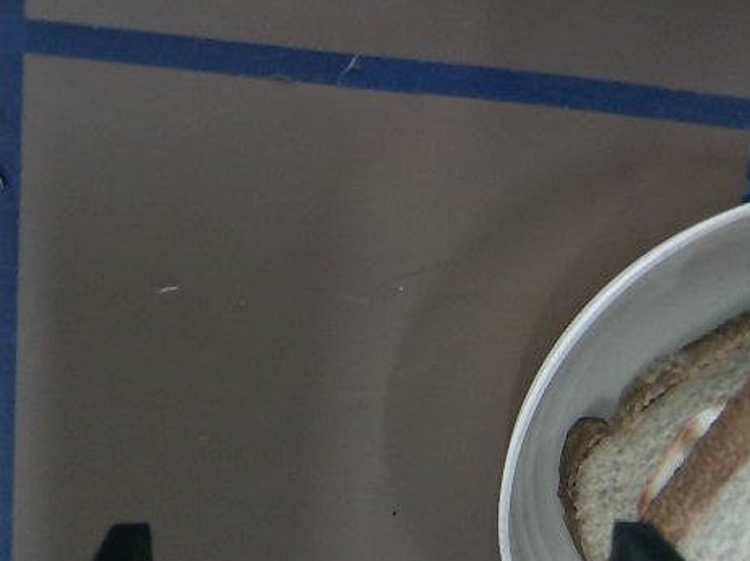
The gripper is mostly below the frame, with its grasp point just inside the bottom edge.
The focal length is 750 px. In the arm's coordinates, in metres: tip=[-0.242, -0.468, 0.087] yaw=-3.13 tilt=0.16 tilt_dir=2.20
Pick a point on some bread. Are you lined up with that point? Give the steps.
Bread: pixel (710, 453)
Going straight down, the gripper lands at: (328, 378)
Offset right in the image ≈ 0.112 m
Offset up in the image ≈ -0.016 m
Image right, in the arm's axes = (cos(yaw), sin(yaw)) = (cos(-3.13), sin(-3.13)) = (-1.000, -0.012)
Image up, in the arm's axes = (-sin(yaw), cos(yaw)) = (0.012, -1.000)
Move = offset right * image right + offset up * image up = 0.112 * (-1.000, -0.012) + (-0.016) * (0.012, -1.000) = (-0.112, 0.015) m
New position = tip + move = (-0.242, -0.468) + (-0.112, 0.015) = (-0.354, -0.453) m
Distance to move = sqrt((-0.112)^2 + 0.015^2) = 0.113 m
Lined up (within 0.02 m)? 0.113 >= 0.02, so no
